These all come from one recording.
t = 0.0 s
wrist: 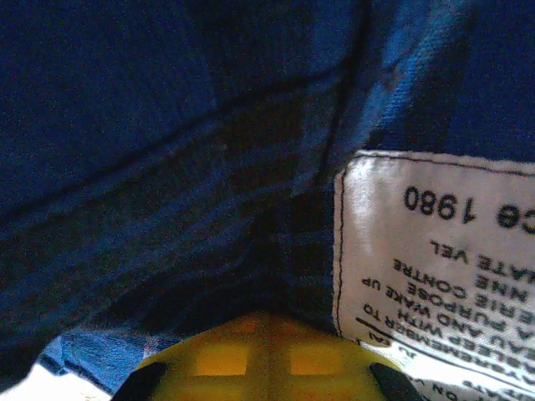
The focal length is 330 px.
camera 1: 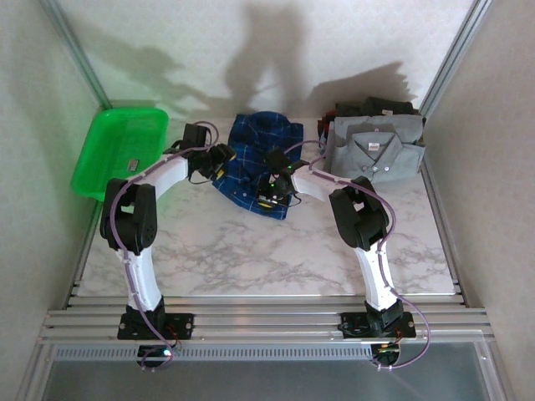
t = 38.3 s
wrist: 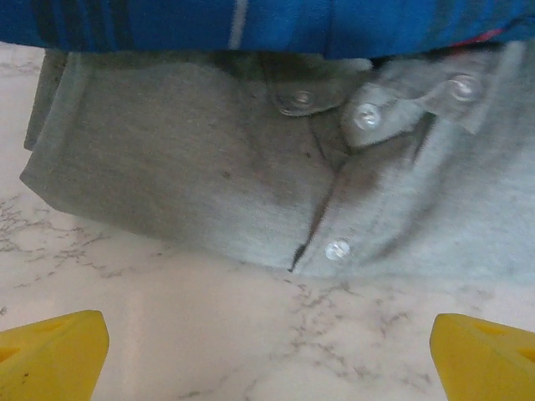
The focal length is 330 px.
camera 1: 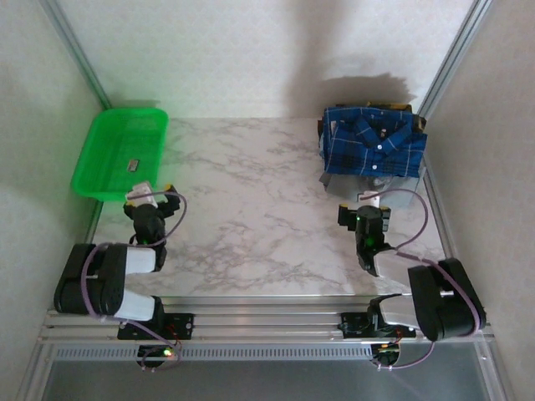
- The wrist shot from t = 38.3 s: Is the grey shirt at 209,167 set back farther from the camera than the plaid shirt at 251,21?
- yes
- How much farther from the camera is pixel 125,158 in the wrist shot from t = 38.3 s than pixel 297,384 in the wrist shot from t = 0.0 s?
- 91 mm
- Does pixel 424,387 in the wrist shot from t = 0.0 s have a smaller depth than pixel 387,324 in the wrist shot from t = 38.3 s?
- yes
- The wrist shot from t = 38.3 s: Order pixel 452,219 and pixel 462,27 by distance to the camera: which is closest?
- pixel 462,27
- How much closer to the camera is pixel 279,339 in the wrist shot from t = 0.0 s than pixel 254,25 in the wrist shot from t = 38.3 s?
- 41 mm
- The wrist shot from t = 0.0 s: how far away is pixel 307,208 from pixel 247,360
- 34 mm
